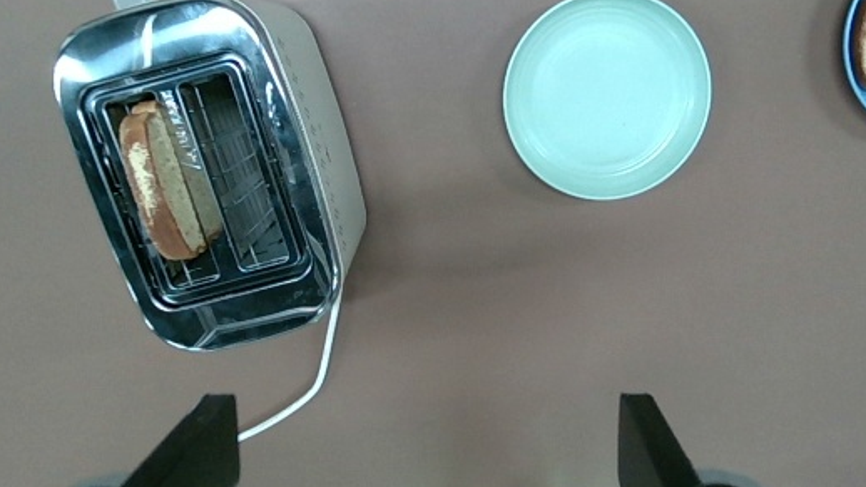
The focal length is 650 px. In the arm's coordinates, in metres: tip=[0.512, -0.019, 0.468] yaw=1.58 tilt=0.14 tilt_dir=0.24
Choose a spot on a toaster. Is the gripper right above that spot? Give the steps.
Toaster: pixel (308, 138)
Spot straight below the gripper: (443, 116)
Error right in the image ≈ -0.094 m
Error up in the image ≈ 0.014 m, after correcting for the viewing angle (in raw pixels, the point is below the landing spot)
Image right, in the arm's axes = (cos(yaw), sin(yaw)) = (cos(1.58), sin(1.58)) = (-0.009, 1.000)
Image up, in the arm's axes = (-sin(yaw), cos(yaw)) = (-1.000, -0.009)
Move = error right * image right + error up * image up = -0.094 * (-0.009, 1.000) + 0.014 * (-1.000, -0.009) = (-0.013, -0.094) m
Goal = tip + move = (0.512, -0.019) + (-0.013, -0.094) = (0.499, -0.113) m
Distance to move = sqrt((-0.013)^2 + (-0.094)^2) = 0.095 m
Lined up (within 0.02 m)? 0.095 >= 0.02, so no
